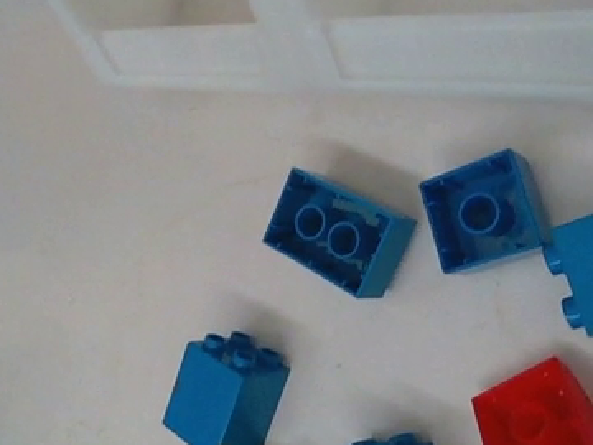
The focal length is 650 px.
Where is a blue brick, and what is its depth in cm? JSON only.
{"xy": [338, 233], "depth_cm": 23.5}
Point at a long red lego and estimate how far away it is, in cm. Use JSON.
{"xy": [546, 442], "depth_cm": 19.1}
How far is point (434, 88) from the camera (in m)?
0.203
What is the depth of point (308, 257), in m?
0.245
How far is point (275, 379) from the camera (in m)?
0.263
